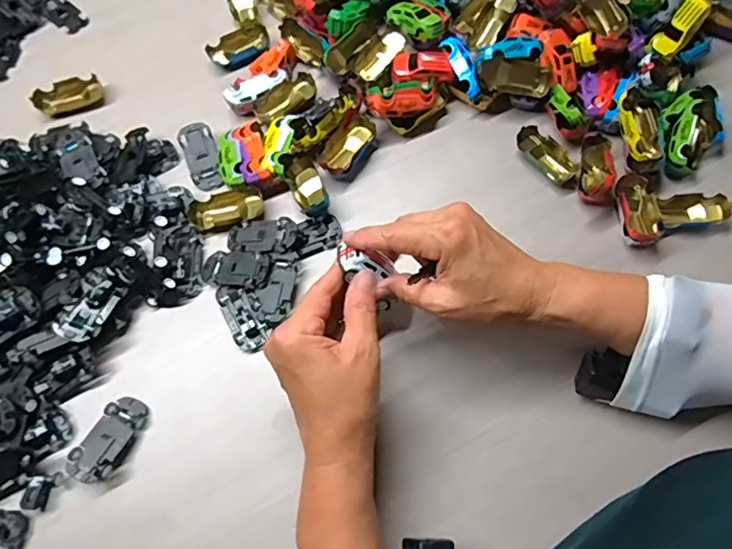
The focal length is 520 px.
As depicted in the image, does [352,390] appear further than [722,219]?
No

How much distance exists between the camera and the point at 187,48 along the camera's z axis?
1.891 ft

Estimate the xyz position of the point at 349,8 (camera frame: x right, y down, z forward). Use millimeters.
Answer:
(-14, -265, 527)

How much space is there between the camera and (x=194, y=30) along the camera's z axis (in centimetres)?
58.5

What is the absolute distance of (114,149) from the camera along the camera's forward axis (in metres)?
0.51

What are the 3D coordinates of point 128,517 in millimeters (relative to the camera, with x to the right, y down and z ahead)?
(-173, 180, 395)

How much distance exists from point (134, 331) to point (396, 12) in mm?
391

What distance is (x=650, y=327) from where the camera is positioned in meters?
0.33

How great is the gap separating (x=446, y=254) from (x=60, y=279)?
318mm

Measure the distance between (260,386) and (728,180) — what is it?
451 millimetres

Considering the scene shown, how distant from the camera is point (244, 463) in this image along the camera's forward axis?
400 mm

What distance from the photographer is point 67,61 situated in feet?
1.89

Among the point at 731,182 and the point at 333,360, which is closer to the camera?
the point at 333,360

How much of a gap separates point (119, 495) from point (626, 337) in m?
0.39

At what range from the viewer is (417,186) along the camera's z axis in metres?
0.48

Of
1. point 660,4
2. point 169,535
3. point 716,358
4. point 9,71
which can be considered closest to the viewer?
point 716,358

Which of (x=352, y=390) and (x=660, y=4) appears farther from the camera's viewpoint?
(x=660, y=4)

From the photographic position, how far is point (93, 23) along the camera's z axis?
0.60 meters

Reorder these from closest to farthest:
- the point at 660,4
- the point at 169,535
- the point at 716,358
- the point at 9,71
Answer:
the point at 716,358 < the point at 169,535 < the point at 660,4 < the point at 9,71

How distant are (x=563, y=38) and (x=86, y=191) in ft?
1.47

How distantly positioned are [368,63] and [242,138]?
0.15 metres

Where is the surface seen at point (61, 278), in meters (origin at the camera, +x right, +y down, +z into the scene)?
(-0.242, 0.004, 0.443)

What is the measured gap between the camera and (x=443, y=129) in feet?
1.66
